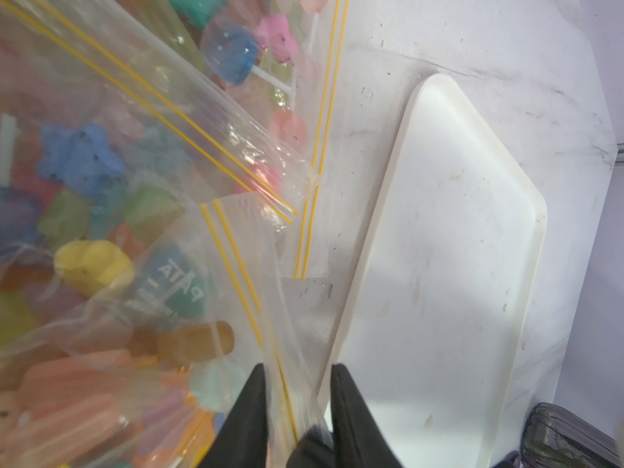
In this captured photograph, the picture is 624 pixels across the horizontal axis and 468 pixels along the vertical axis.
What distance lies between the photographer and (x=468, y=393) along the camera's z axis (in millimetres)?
279

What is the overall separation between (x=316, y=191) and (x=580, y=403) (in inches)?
25.82

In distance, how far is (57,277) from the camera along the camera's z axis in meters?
0.082

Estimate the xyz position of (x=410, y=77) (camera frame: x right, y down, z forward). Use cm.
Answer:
(7.0, -10.5, 18.8)

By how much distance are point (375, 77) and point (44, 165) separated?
0.172m

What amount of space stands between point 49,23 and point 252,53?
0.065 m

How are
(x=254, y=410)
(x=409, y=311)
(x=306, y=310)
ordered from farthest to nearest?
1. (x=409, y=311)
2. (x=306, y=310)
3. (x=254, y=410)

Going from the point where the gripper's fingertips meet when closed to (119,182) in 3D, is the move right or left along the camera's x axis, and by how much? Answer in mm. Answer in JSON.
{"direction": "left", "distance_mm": 65}

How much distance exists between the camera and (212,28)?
0.330ft

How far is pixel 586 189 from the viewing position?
17.20 inches

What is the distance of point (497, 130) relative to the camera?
26.4cm

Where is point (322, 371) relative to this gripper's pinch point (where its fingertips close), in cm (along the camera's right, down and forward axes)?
(0.9, 3.4, 7.5)

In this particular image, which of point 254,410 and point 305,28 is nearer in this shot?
point 254,410

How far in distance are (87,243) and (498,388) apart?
40.1 cm

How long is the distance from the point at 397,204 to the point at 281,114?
4.19 inches

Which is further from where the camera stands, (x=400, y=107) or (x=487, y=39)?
(x=487, y=39)

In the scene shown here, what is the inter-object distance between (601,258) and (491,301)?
433 millimetres

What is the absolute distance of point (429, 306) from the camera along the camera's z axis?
0.226 metres

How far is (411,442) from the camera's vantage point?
231mm

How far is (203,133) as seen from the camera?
0.339 feet

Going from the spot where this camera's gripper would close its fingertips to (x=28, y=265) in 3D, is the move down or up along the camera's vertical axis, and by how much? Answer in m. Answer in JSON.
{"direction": "up", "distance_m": 0.040}

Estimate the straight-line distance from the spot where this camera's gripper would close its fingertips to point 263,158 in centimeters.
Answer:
8.8

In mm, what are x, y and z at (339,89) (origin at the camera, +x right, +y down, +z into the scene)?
(16, -80, 155)

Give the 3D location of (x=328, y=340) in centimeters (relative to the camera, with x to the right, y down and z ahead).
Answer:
(1.0, 6.4, 17.1)

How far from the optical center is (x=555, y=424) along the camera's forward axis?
1.259 ft

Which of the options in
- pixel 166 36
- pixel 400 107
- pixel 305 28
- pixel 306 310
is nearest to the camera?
pixel 166 36

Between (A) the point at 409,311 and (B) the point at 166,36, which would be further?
(A) the point at 409,311
